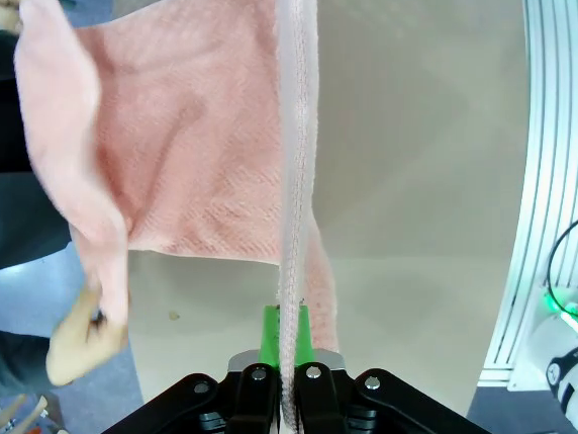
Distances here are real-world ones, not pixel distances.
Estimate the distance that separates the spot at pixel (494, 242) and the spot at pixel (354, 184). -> 207mm
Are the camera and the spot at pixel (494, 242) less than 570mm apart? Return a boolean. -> true
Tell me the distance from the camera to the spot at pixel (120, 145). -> 499mm
